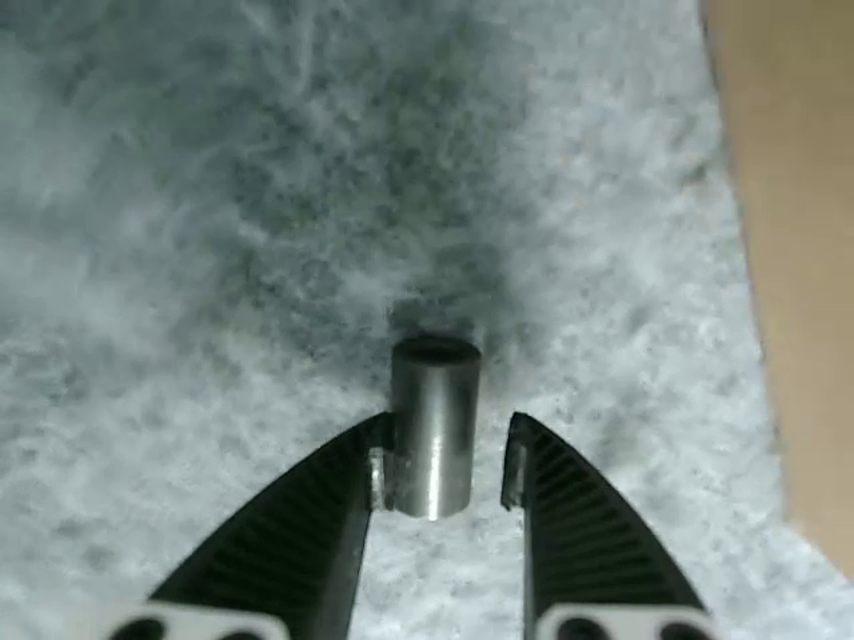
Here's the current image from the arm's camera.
**Before I do anything, I need to know how wide the sleeve is. Report lengths in m. Return JSON.**
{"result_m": 0.016}

**Need the sleeve's length. Report lengths in m. Return JSON.**
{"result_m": 0.036}

**Tell me the distance from the camera to the box. Report lengths in m. Return JSON.**
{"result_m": 0.117}

